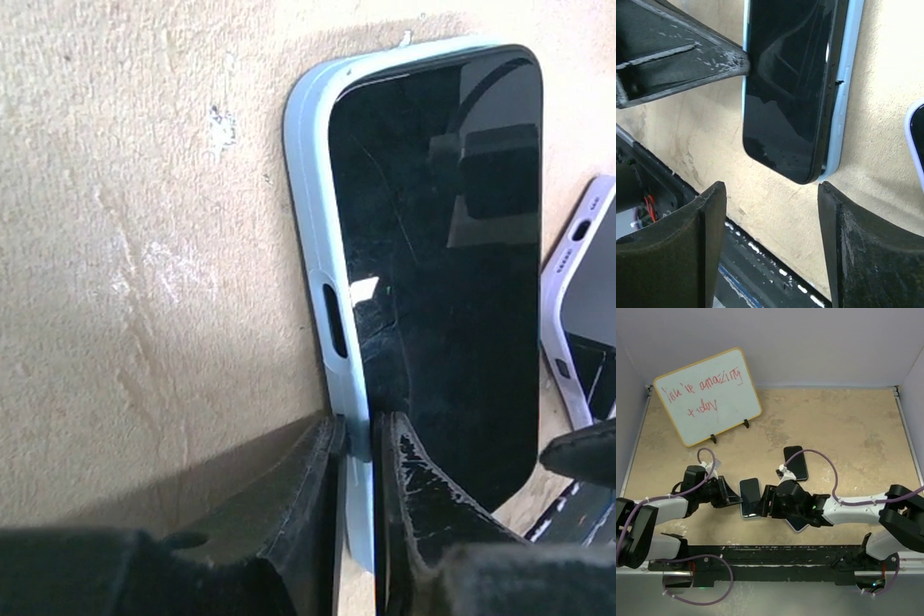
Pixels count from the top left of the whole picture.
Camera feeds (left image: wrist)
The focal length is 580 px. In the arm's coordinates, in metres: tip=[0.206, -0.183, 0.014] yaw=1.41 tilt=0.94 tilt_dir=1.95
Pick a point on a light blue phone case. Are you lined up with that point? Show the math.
Light blue phone case: pixel (317, 255)
Spot straight below the gripper: (363, 426)
Gap right in the picture ~ -0.010 m
Gap up in the picture ~ 0.046 m
Picture right, in the arm's axes = (cos(yaw), sin(yaw)) = (cos(1.41), sin(1.41)) = (0.160, 0.987)
Picture up, in the arm's axes = (-sin(yaw), cos(yaw)) = (-0.987, 0.160)
Move = gap right * picture right + gap up * picture up = -0.010 * (0.160, 0.987) + 0.046 * (-0.987, 0.160) = (-0.047, -0.003) m
Goal = tip + move = (0.206, -0.183) + (-0.047, -0.003) = (0.159, -0.186) m
Distance to move = sqrt((-0.047)**2 + (-0.003)**2) = 0.047 m
Lined up (within 0.02 m)? 0.047 >= 0.02, so no
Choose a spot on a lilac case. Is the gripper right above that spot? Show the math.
Lilac case: pixel (600, 296)
Spot straight below the gripper: (363, 426)
Gap right in the picture ~ 0.154 m
Gap up in the picture ~ -0.006 m, after correcting for the viewing angle (in raw pixels, the point is above the landing spot)
Picture right, in the arm's axes = (cos(yaw), sin(yaw)) = (cos(1.41), sin(1.41)) = (0.160, 0.987)
Picture up, in the arm's axes = (-sin(yaw), cos(yaw)) = (-0.987, 0.160)
Move = gap right * picture right + gap up * picture up = 0.154 * (0.160, 0.987) + (-0.006) * (-0.987, 0.160) = (0.031, 0.151) m
Goal = tip + move = (0.206, -0.183) + (0.031, 0.151) = (0.237, -0.032) m
Distance to move = sqrt(0.031**2 + 0.151**2) = 0.154 m
Lined up (within 0.02 m)? 0.154 >= 0.02, so no
